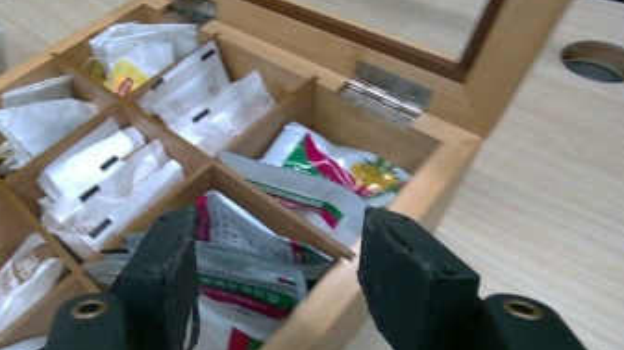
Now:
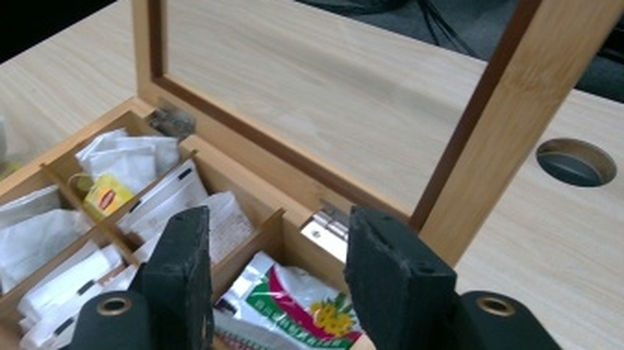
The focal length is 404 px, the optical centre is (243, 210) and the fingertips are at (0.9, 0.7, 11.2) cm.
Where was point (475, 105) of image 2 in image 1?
out of view
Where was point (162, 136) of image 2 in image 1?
[180, 22]
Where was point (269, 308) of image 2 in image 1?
[308, 171]
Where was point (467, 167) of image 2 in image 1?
out of view
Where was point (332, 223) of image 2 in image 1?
[369, 86]
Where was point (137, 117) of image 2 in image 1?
[152, 9]
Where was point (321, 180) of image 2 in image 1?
[357, 39]
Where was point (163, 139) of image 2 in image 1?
[182, 26]
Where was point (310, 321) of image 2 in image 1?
[353, 181]
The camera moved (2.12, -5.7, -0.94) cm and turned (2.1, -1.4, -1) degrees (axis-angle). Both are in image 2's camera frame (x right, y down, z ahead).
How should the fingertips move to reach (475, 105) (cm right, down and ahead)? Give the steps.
Same point in image 1: out of view, so can't triangulate
Depth by eye: about 13.5 cm
Right of the camera = (x - centre x) * depth / focal length = (475 - 243) * 13.5 / 404 = 7.8 cm
Down from the camera = (y - centre y) * depth / focal length = (105 - 210) * 13.5 / 404 = -3.5 cm
From the fingertips = (right, down, depth) - fingertips = (7.8, -3.5, 13.5) - (0.9, 0.7, 11.2) = (6.9, -4.2, 2.3) cm
Would the fingertips close on that exact spot? no
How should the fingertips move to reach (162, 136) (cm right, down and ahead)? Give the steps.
Same point in image 1: (180, 22)
Lens distortion: small
Corrected for the turn = (180, 22) rotated by (-2.1, 1.4, 1) degrees = (194, 39)
Parallax in y = 39 - 136 = -97 px
Pixels from centre = 39 - 210 = -171 px
Depth = (focal length * move down - pixels from centre * move ahead) / parallax = (404 * (-5.7) - (-171) * (-0.94)) / (-97) = (-2302.8 - 160.74) / (-97) = -2463.54 / (-97) = 25.4 cm
Right of the camera = (x - centre x) * depth / focal length = (162 - 243) * 25.4 / 404 = -5.1 cm
Down from the camera = (y - centre y) * depth / focal length = (136 - 210) * 25.4 / 404 = -4.7 cm
From the fingertips = (right, down, depth) - fingertips = (-5.1, -4.7, 25.4) - (0.9, 0.7, 11.2) = (-6.0, -5.4, 14.2) cm
Would the fingertips close on that exact spot? no
